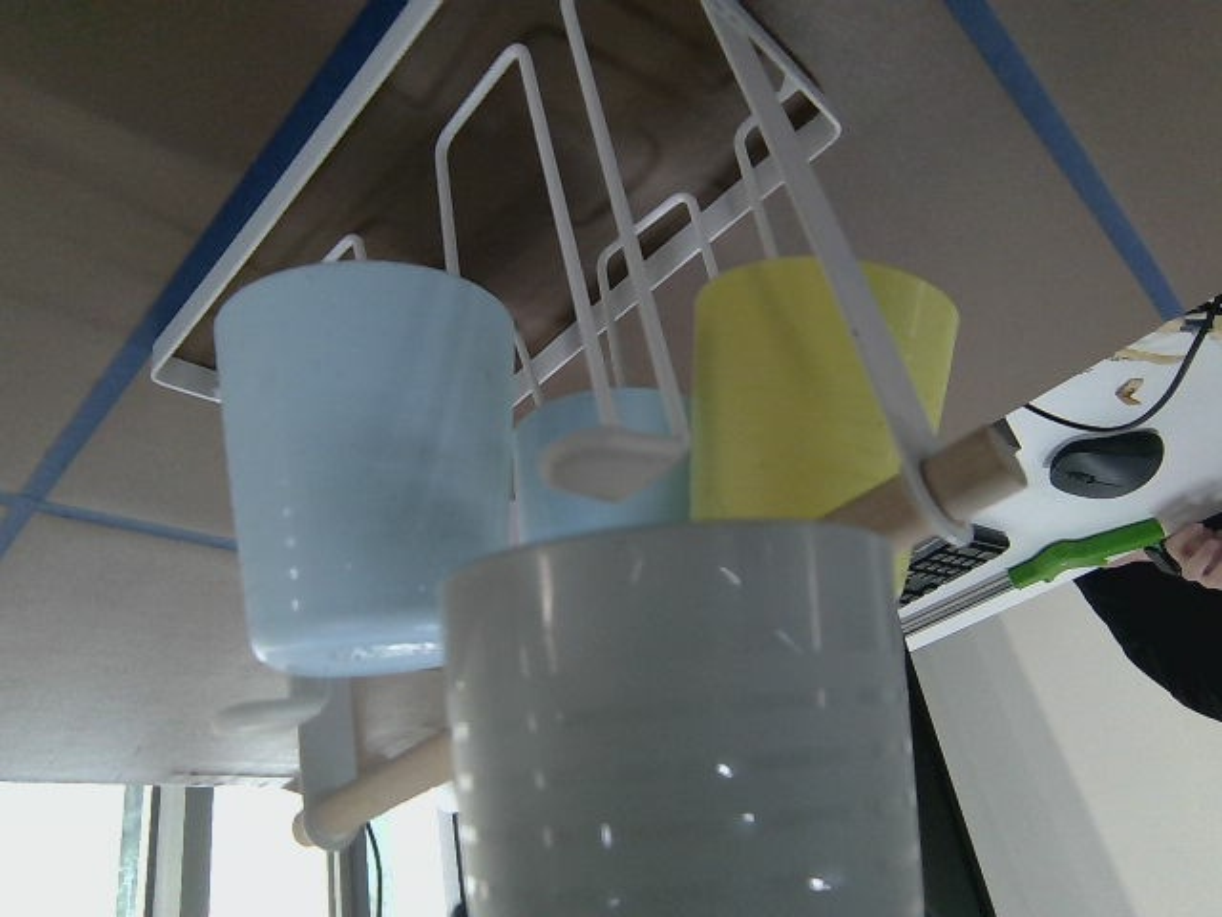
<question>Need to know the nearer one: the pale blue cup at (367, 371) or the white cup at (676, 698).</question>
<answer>It looks like the white cup is nearer.</answer>
